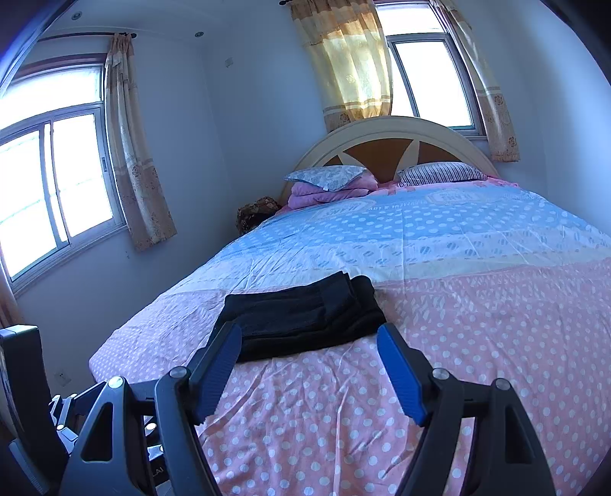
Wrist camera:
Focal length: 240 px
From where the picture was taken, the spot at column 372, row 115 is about 1.495 m away.
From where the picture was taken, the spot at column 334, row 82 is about 1.430 m away.
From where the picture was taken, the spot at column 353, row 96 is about 1.460 m away.
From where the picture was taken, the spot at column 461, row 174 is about 1.174 m away.
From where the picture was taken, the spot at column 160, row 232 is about 1.220 m away.
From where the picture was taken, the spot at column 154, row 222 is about 1.180 m away.
